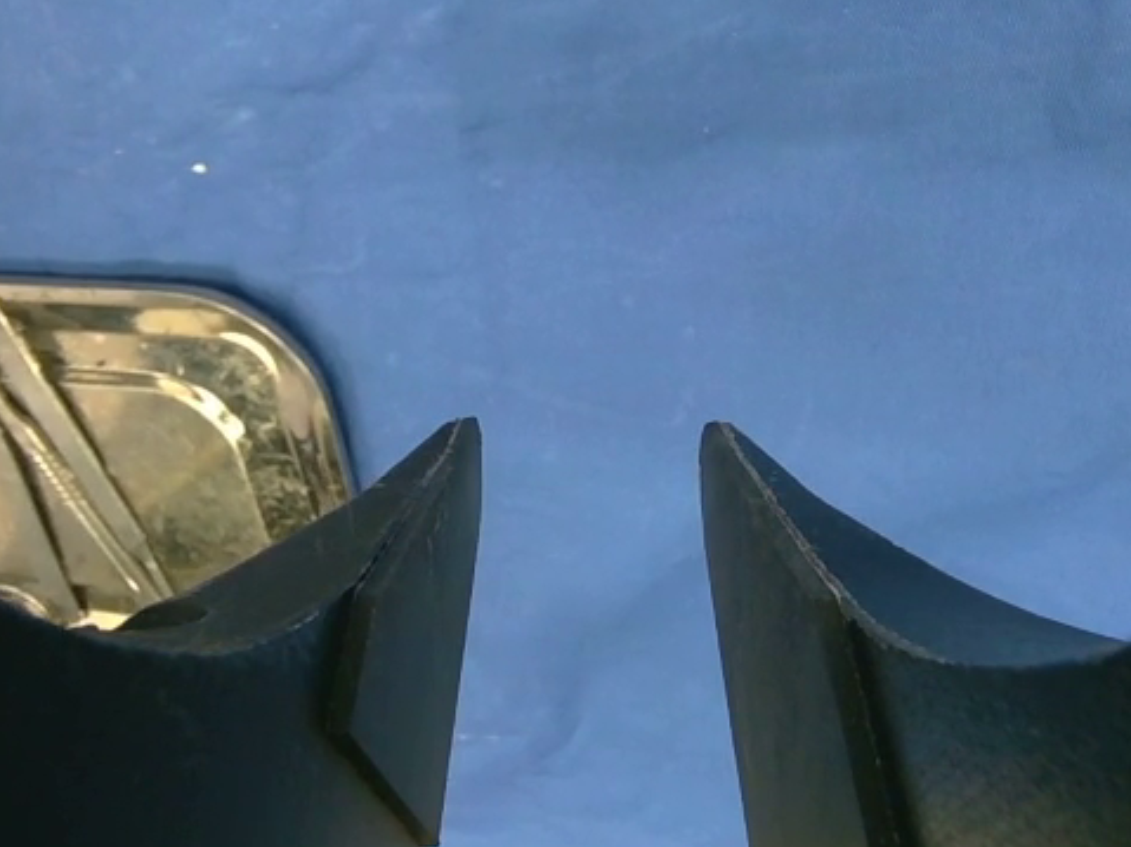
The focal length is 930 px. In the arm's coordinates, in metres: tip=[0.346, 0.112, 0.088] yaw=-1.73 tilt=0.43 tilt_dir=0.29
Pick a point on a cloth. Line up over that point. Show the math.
Cloth: at (858, 104)
Spot straight below the gripper: (652, 261)
Offset right in the picture: about 0.040 m
Offset up in the picture: about 0.039 m
Picture right, in the arm's axes = (cos(yaw), sin(yaw)) = (cos(-1.73), sin(-1.73)) = (-0.159, -0.987)
Picture up, in the arm's axes = (-sin(yaw), cos(yaw)) = (0.987, -0.159)
Move = offset right * picture right + offset up * picture up = 0.040 * (-0.159, -0.987) + 0.039 * (0.987, -0.159) = (0.032, -0.046) m
Goal = tip + move = (0.346, 0.112) + (0.032, -0.046) = (0.378, 0.066) m
Distance to move = sqrt(0.032^2 + (-0.046)^2) = 0.056 m
Lined up already (within 0.02 m)? 0.056 >= 0.02, so no
